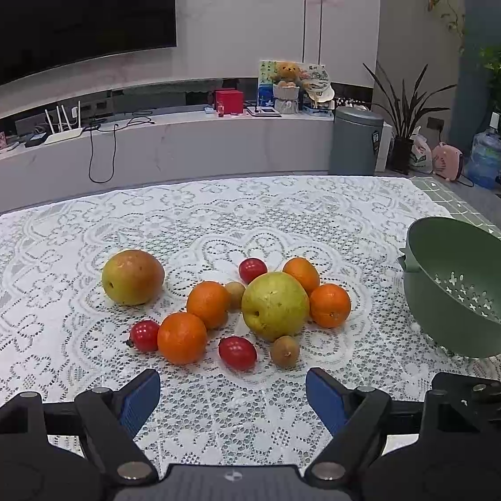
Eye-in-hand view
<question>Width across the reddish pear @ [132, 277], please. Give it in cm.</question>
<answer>6.7</answer>
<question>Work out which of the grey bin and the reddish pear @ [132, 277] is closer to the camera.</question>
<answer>reddish pear</answer>
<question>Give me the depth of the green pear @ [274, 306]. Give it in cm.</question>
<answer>28.3</answer>
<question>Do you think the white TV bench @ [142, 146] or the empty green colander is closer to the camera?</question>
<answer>empty green colander</answer>
